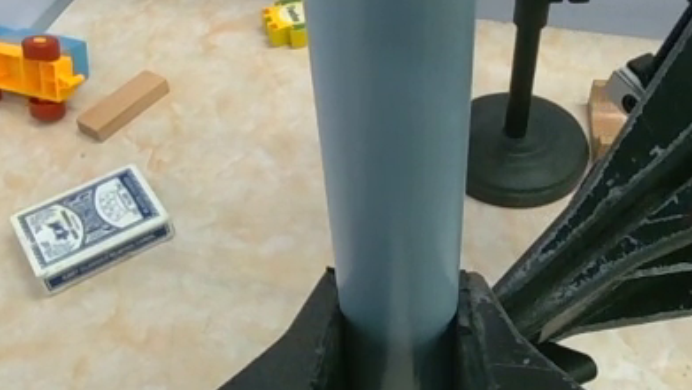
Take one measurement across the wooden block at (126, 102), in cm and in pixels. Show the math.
Actual size ≈ 7.7 cm
Endpoints: (86, 132), (161, 76)
Apparent size = sqrt((161 - 86)^2 + (132 - 76)^2) = 94 px
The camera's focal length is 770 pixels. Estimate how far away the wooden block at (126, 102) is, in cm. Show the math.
Depth = focal length * actual size / apparent size = 770 * 7.7 / 94 = 63.1 cm
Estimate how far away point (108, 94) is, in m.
0.636
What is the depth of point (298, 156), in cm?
58.2
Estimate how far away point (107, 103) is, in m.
0.611
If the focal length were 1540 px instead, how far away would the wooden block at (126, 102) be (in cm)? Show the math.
Depth = focal length * actual size / apparent size = 1540 * 7.7 / 94 = 126.1 cm
